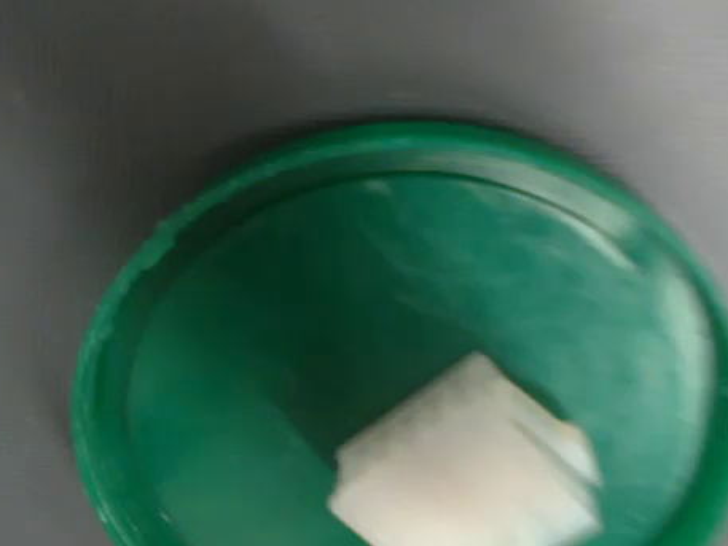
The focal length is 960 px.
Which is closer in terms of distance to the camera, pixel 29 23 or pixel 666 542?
pixel 29 23

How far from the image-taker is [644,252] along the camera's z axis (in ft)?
0.39

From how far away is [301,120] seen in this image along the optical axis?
4.57 inches

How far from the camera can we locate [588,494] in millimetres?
132

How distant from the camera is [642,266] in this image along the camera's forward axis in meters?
0.12

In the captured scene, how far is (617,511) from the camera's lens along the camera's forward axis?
5.39 inches

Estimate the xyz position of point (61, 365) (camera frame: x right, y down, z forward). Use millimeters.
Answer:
(-41, 13, 134)

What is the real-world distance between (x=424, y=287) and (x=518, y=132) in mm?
22

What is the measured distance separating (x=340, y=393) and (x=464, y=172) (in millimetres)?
35

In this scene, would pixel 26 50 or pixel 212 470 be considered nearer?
pixel 26 50

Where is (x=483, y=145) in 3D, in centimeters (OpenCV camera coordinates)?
(1.4, -1.5, 11.1)

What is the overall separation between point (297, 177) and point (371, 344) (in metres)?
0.03

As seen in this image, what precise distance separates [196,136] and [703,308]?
0.218 feet

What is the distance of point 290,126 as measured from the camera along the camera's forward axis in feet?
0.38

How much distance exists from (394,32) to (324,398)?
0.05m

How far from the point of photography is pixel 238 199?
0.384 ft

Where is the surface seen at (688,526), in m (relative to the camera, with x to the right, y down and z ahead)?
(0.046, 0.036, 0.136)

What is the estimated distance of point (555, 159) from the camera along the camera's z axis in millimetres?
113

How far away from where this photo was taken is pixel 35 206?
0.12m
